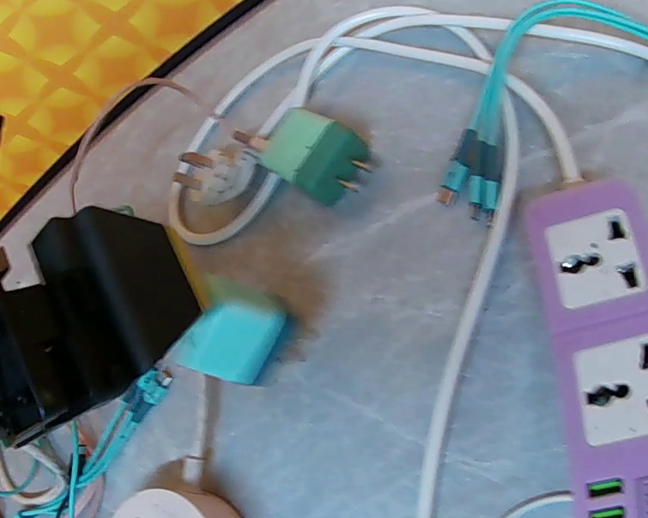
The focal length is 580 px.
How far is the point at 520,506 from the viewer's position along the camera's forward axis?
0.672 ft

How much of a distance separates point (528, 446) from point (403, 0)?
27.5 cm

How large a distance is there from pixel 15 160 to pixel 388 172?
16.74 inches

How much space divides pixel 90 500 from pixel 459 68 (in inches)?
14.00

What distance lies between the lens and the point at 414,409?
24.7cm

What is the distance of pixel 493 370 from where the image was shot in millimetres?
234

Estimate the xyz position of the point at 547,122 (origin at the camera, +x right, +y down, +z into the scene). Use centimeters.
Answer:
(10.3, -6.4, 24.3)

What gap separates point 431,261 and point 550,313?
8.2 cm

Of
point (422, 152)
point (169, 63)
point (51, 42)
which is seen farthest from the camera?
point (169, 63)

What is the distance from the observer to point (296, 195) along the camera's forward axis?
33.1 centimetres

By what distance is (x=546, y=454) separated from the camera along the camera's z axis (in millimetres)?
208

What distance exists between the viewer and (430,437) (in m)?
0.233

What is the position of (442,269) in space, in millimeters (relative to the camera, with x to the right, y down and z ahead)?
(55, 4, 264)

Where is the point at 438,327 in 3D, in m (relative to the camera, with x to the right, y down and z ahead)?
(0.052, 0.030, 0.256)

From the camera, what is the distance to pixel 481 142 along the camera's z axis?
0.861ft

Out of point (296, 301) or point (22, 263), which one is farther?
point (22, 263)

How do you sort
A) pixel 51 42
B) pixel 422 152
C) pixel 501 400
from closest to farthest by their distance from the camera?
pixel 501 400, pixel 422 152, pixel 51 42

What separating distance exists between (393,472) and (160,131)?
321mm

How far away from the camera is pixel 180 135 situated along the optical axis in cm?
42.0

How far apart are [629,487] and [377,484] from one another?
11.9cm

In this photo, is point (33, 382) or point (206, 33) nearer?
point (33, 382)

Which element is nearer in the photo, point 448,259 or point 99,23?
point 448,259

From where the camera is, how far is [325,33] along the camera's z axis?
33.8cm
